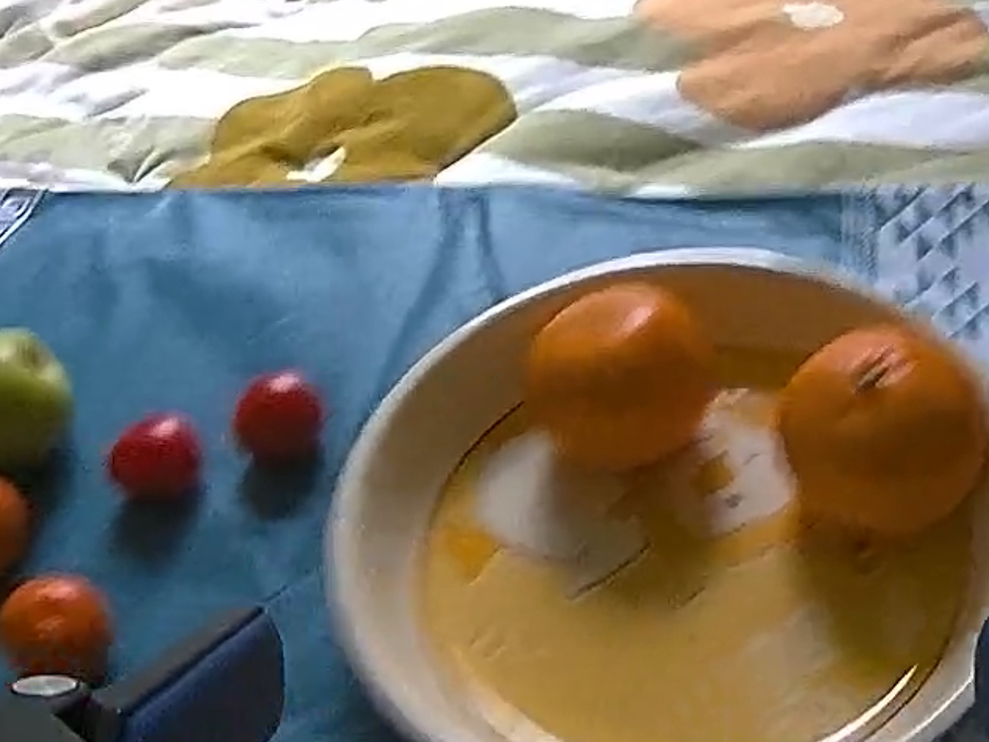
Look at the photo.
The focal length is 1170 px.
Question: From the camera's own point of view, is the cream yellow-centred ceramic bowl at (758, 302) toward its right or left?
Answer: right

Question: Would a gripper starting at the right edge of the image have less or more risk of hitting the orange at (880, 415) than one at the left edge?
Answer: more

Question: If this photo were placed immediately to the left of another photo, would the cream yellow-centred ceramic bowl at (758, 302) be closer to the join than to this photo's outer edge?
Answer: yes

